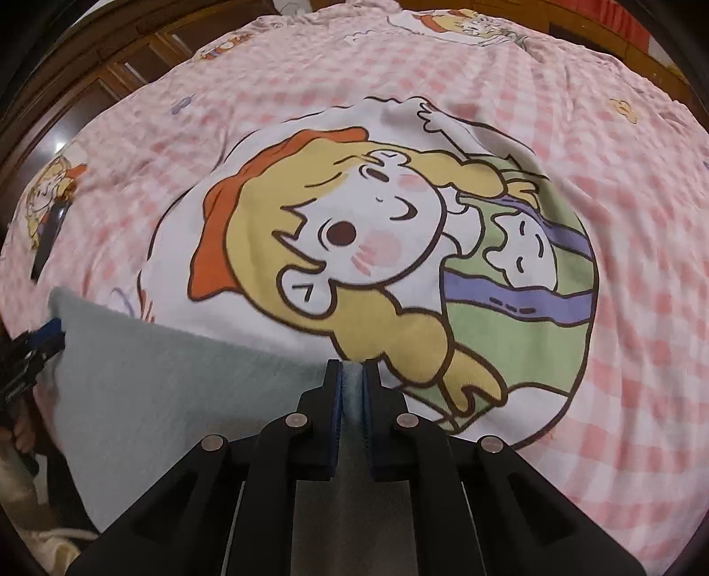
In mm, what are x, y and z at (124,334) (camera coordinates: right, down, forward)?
(-140, 22, 122)

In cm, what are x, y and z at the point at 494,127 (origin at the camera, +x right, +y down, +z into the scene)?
(10.0, -12.2, 14.9)

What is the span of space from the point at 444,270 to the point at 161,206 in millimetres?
263

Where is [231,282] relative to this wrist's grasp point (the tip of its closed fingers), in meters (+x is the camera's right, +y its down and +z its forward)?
(-0.066, -0.045, 0.006)

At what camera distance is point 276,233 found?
14.3cm

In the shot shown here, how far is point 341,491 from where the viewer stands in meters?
0.081

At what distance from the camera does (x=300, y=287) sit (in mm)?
126

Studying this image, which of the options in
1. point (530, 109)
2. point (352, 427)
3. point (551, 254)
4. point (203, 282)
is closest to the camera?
point (352, 427)

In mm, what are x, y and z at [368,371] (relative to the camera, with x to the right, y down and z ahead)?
(5, 28, 102)

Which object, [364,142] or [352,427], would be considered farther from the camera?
[364,142]

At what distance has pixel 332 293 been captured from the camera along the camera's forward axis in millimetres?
122

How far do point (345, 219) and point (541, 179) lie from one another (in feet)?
0.407

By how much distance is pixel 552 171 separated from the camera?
127 mm

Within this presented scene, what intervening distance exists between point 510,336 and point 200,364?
138mm

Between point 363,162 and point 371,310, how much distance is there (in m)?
0.106

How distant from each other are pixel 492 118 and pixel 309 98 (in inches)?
7.39

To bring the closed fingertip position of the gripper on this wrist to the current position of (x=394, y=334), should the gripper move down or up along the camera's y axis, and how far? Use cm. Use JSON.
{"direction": "up", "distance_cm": 2.2}

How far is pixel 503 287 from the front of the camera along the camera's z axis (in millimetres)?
114

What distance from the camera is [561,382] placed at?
94 mm

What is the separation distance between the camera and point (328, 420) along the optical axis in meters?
0.078

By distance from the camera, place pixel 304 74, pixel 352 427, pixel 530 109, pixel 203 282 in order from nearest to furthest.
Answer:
pixel 352 427 → pixel 203 282 → pixel 530 109 → pixel 304 74

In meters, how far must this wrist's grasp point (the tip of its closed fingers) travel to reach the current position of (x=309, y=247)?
0.066

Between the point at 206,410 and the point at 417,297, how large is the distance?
0.103 m

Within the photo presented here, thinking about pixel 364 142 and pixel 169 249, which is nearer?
pixel 169 249

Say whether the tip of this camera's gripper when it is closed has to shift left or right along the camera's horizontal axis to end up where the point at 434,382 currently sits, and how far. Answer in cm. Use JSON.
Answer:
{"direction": "right", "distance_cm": 3.0}

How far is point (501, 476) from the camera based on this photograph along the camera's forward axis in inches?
2.08
